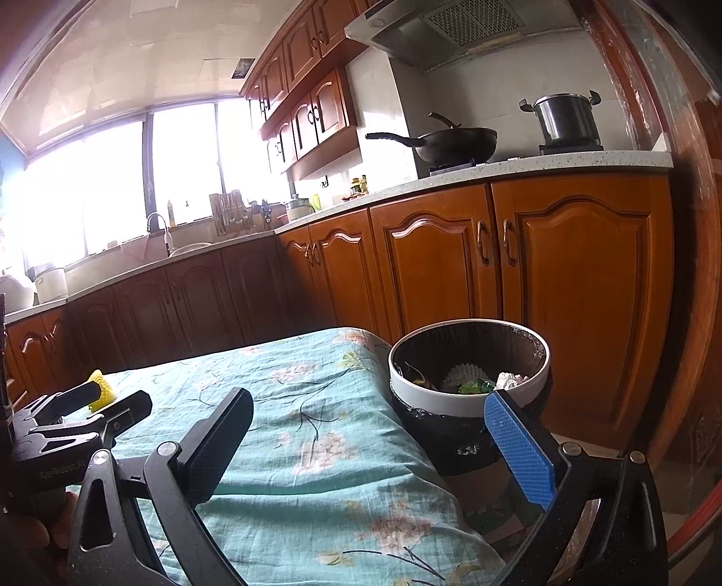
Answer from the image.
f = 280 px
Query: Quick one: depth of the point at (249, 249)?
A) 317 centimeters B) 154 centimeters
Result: B
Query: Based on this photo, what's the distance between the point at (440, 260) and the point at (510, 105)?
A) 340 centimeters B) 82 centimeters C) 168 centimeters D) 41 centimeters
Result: B
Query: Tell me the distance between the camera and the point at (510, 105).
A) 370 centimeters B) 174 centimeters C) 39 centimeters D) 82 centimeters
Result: D
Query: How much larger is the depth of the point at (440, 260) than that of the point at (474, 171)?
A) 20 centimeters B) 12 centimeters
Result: A
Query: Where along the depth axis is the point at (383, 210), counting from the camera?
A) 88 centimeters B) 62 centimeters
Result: A
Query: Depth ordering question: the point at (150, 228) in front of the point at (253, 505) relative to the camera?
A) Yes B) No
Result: B
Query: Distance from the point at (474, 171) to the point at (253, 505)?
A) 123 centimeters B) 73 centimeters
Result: B
